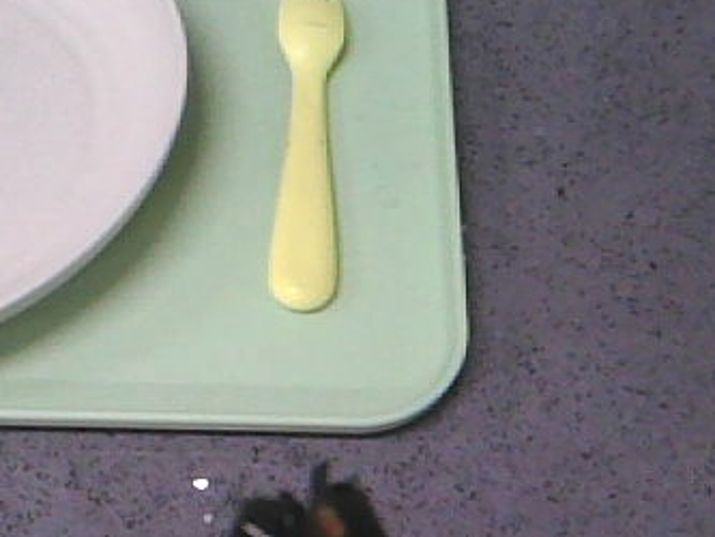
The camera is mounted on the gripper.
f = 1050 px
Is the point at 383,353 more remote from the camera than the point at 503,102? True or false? false
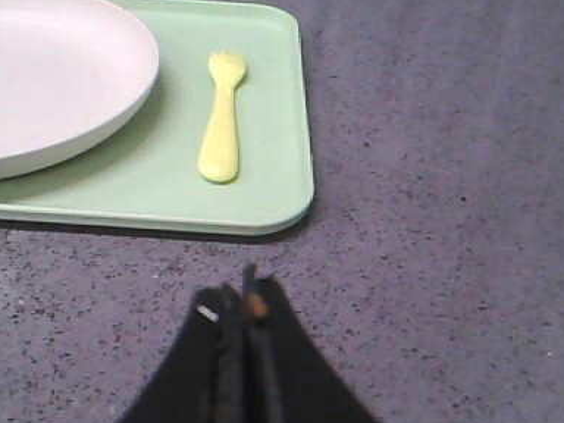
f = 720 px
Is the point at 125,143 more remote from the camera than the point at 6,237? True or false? true
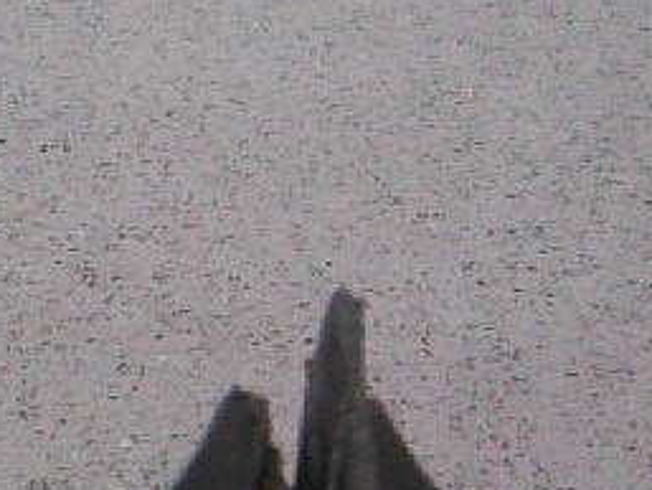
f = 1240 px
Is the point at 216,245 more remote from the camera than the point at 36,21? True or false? false
